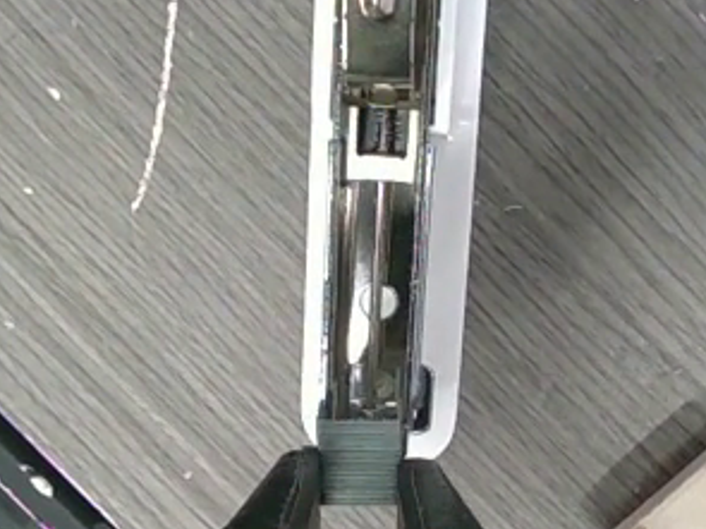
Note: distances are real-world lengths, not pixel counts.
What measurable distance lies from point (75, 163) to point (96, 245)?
0.74 inches

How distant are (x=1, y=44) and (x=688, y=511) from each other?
18.7 centimetres

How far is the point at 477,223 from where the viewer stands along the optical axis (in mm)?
205

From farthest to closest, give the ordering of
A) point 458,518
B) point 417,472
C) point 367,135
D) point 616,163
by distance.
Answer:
1. point 616,163
2. point 367,135
3. point 417,472
4. point 458,518

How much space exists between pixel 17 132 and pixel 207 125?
0.147 feet

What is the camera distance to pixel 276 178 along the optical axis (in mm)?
211

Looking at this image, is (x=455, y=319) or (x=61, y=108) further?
(x=61, y=108)

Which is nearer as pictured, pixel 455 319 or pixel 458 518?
pixel 458 518

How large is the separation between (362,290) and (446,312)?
1.8 centimetres

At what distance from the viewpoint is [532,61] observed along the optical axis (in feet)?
0.65

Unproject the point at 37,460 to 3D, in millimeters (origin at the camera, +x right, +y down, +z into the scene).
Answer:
(-79, 49, 232)

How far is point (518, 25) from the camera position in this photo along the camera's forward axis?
19.8 centimetres

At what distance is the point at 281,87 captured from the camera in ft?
0.68

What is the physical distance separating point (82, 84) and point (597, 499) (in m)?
0.15

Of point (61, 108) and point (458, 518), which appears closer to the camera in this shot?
point (458, 518)

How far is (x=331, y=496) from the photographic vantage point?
147mm

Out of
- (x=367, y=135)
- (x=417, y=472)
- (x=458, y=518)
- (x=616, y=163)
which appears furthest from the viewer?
(x=616, y=163)

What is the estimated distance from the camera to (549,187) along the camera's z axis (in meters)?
0.20

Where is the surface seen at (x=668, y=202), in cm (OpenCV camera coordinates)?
(6.6, -1.3, 19.8)

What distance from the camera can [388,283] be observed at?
0.503ft

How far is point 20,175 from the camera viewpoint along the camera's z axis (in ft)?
0.72

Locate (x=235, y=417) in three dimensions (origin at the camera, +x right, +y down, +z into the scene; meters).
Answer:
(-0.028, 0.036, 0.221)

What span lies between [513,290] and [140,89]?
3.68 inches
